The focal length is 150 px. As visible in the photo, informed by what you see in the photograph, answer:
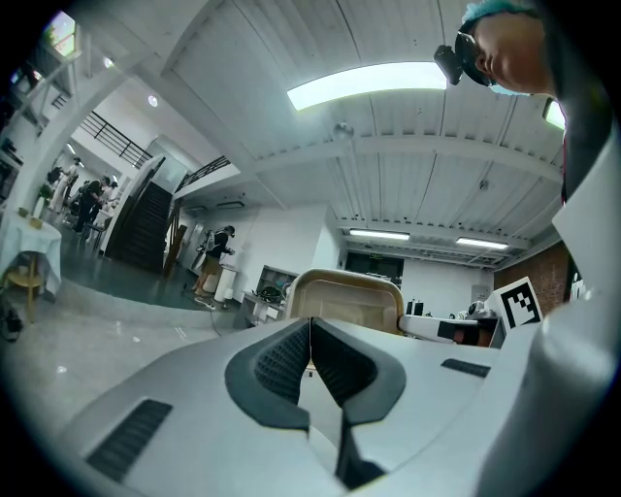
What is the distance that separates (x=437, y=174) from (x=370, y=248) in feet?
11.24

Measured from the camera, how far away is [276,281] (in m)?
2.90

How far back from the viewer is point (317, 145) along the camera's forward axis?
188.6 cm

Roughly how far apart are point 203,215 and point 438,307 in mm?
10156

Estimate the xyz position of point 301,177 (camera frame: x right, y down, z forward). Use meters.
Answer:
(-0.193, -1.395, 2.703)

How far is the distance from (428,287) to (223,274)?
613.6cm

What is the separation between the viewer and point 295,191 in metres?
3.21

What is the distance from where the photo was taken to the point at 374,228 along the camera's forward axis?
11.459 feet

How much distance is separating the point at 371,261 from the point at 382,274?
63.0cm

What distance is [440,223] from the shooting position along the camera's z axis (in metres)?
2.72

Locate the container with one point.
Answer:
(344, 301)

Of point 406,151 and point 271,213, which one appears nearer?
point 406,151

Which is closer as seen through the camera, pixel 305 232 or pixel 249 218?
pixel 305 232

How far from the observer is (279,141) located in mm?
1970

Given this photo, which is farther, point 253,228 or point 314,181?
point 253,228

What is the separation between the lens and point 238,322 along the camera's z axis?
103.12 inches

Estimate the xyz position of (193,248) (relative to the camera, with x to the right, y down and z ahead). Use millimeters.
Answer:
(-5036, -10, 5313)

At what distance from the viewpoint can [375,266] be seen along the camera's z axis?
5126 millimetres
